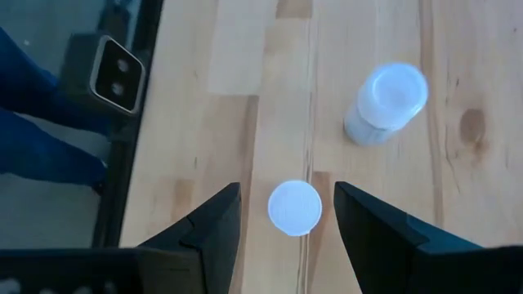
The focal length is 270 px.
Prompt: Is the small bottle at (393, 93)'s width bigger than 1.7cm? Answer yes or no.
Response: yes

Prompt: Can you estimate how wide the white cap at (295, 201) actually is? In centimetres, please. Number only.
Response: 2.6

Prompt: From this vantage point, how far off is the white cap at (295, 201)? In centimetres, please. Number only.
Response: 13.1

